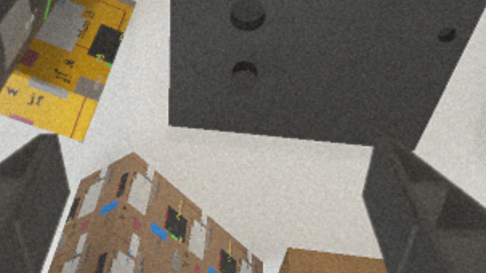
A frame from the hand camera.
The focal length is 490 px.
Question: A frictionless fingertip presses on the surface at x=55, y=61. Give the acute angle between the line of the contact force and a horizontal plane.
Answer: approx. 0°

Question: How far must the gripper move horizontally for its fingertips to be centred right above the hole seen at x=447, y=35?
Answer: approx. 9.2 centimetres

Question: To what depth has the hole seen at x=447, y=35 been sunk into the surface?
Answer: approx. 0.5 centimetres

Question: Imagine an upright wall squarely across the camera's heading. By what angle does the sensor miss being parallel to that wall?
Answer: approx. 46°

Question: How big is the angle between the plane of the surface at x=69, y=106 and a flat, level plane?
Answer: approx. 0°

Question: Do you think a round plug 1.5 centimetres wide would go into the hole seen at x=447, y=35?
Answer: no

